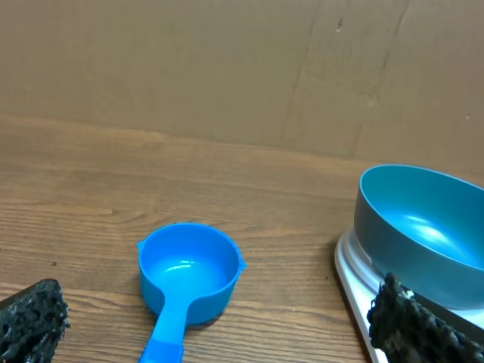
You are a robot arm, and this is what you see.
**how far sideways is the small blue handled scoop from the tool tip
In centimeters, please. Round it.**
4 cm left

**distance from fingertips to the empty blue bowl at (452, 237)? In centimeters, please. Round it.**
37 cm

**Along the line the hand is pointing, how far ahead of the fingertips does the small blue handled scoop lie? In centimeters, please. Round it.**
16 cm

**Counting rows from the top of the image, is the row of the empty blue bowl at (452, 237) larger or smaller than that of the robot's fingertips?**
smaller

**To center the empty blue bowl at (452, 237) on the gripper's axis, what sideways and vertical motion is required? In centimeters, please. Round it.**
25 cm right, 14 cm down

